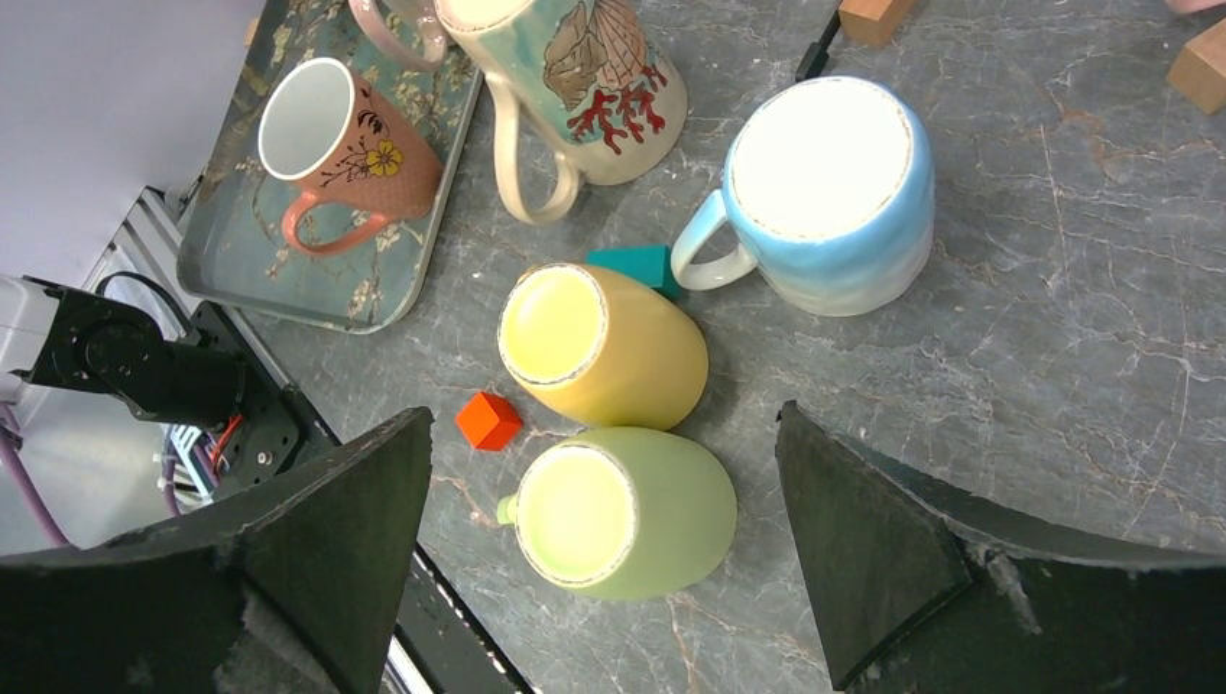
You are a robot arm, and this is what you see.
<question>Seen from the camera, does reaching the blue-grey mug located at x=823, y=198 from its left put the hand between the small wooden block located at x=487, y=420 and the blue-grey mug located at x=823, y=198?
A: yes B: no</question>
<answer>A</answer>
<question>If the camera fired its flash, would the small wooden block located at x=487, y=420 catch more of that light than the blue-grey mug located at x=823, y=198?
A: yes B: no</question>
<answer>B</answer>
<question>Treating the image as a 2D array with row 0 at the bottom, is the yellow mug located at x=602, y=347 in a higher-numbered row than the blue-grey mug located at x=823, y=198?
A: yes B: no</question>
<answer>B</answer>
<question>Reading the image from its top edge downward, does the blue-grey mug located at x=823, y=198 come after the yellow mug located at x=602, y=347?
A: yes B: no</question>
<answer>B</answer>
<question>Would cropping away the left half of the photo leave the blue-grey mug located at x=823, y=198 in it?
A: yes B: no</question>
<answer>A</answer>
